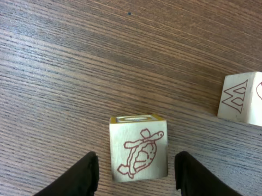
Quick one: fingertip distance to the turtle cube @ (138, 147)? 0.010 metres
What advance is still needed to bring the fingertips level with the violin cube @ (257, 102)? 0.019 metres
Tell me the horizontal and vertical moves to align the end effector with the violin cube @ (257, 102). 0.068 metres right, 0.026 metres up
